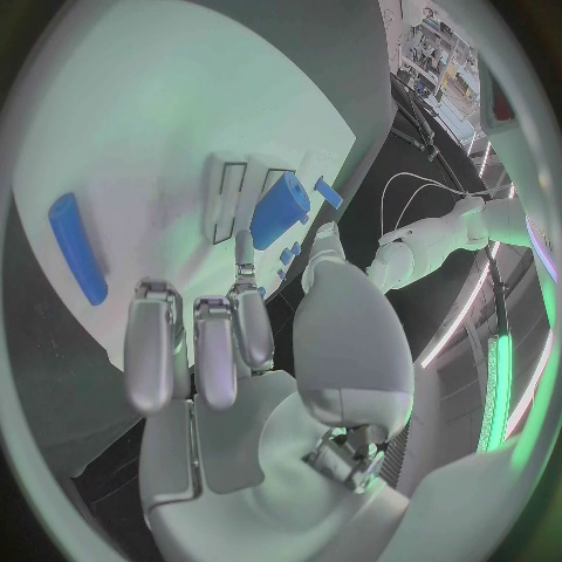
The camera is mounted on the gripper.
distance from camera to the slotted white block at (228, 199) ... 106 mm
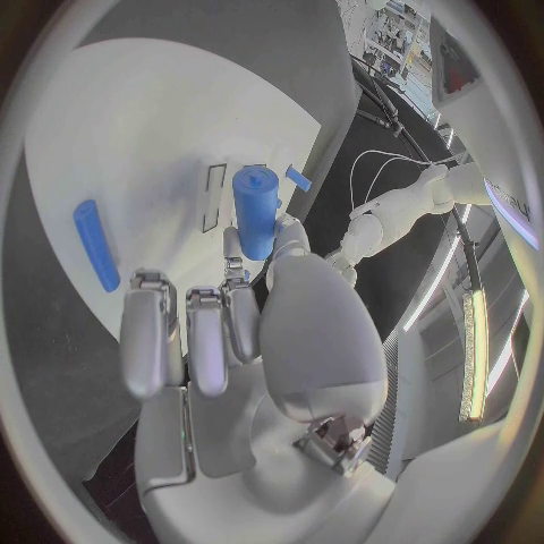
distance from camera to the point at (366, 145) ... 502 mm
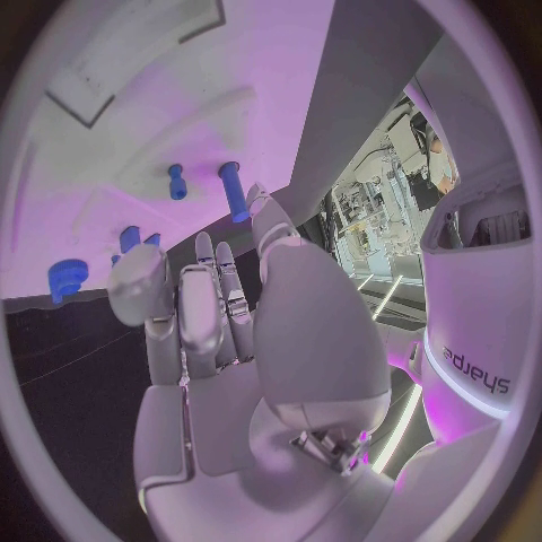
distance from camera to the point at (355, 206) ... 2896 mm
